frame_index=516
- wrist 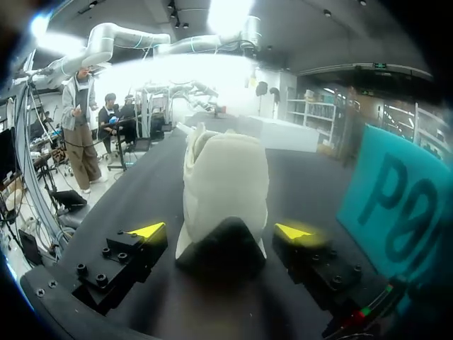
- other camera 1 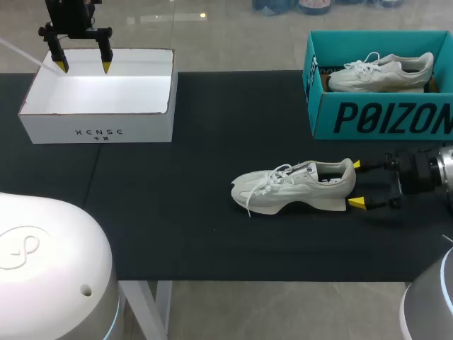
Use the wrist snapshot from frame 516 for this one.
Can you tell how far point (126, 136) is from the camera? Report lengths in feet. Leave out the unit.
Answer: 7.4
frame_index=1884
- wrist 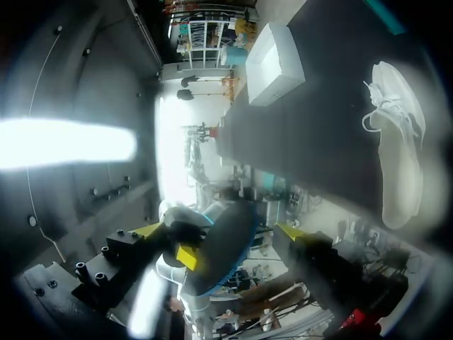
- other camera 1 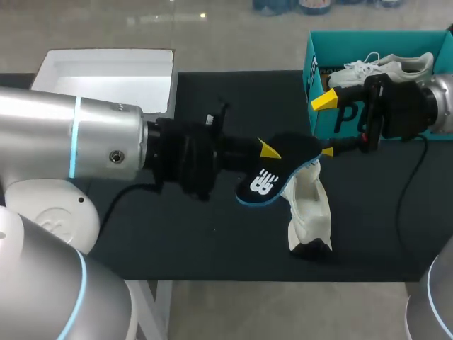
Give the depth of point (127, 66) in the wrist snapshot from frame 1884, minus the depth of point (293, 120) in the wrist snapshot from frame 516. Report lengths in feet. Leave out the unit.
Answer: -6.6
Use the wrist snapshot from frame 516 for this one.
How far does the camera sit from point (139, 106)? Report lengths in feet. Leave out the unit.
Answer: 6.0
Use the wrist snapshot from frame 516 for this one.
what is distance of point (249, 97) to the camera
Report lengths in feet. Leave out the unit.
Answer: 14.0
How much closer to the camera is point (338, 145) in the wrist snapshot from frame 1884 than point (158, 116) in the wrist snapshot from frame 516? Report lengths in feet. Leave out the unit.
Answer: 10.1
